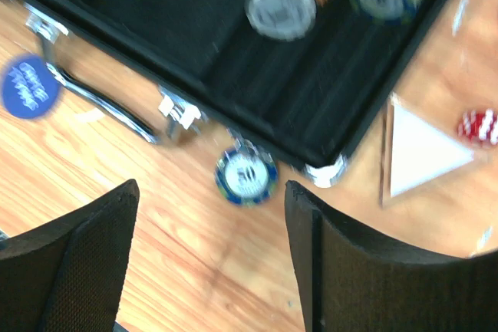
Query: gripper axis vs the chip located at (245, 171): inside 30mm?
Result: no
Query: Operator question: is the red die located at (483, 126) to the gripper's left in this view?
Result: no
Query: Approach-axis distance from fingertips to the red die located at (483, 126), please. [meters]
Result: 0.05m or so.
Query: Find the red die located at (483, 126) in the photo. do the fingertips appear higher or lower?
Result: In the photo, the fingertips appear lower than the red die located at (483, 126).
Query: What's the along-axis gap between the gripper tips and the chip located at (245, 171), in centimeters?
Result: The chip located at (245, 171) is 4cm ahead.
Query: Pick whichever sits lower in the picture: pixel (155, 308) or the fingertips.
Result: Pixel (155, 308) is lower in the picture.
